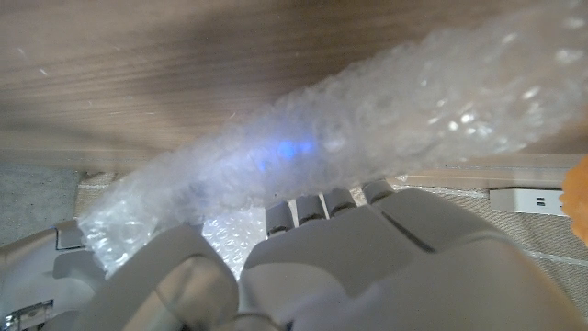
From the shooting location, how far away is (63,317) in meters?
0.172

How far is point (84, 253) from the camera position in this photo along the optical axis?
0.196 metres

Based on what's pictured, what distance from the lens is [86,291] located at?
18.7 cm
